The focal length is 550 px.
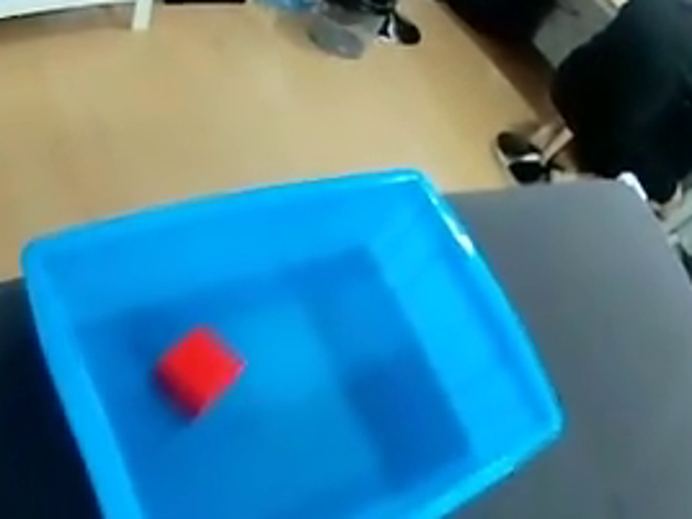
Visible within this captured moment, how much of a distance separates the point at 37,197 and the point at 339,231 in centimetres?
101.0

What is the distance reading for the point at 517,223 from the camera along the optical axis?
1.538 feet

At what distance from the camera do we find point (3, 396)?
0.217 metres

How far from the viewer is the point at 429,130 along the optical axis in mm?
1823

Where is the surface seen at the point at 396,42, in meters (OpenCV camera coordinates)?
(0.243, -0.885, 2.101)

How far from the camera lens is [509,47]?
264.0 cm

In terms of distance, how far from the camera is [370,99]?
177.3 centimetres

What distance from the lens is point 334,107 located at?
65.40 inches

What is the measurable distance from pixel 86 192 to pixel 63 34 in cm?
65.6

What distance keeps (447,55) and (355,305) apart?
85.36 inches

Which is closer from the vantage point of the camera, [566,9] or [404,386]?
[404,386]

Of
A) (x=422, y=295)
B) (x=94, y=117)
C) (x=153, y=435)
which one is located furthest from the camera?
(x=94, y=117)

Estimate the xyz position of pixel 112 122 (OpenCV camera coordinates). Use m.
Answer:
(-0.566, -0.370, 1.267)

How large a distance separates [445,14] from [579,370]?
2.515 metres

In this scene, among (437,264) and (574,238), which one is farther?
(574,238)

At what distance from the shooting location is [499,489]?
0.312 metres

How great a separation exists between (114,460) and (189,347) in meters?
0.079

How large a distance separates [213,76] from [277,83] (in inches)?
7.87

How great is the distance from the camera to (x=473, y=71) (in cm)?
225.8

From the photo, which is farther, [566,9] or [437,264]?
[566,9]

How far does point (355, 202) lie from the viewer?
299mm

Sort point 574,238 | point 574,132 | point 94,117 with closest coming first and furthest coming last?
point 574,238, point 94,117, point 574,132

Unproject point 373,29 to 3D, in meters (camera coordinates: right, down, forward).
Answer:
(0.134, -0.814, 1.814)
